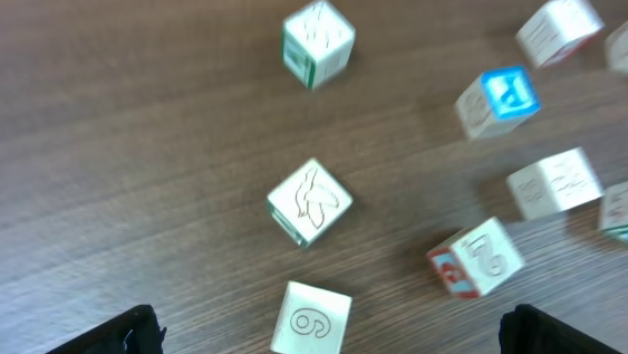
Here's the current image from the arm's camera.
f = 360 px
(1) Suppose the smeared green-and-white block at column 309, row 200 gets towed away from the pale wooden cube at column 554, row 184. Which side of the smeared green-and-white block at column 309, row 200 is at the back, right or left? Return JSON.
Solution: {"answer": "right"}
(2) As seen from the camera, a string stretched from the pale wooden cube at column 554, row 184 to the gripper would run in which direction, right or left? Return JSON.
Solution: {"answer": "left"}
